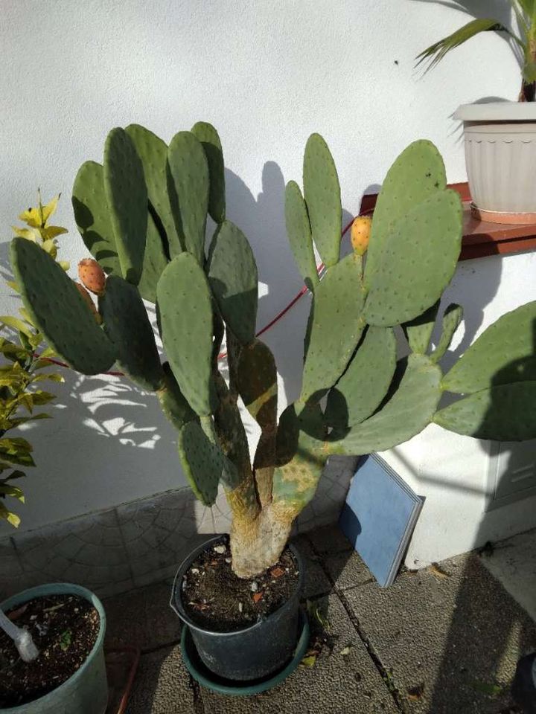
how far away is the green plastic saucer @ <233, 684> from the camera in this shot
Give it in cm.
Approximately 161.3 cm.
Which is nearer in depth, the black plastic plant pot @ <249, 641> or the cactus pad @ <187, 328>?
The cactus pad.
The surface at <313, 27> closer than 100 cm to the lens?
No.
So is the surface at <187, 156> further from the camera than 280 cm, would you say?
No.
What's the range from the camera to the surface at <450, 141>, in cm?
Approximately 176.0 cm.
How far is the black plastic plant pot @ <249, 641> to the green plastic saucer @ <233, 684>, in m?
Approximately 0.171 m.
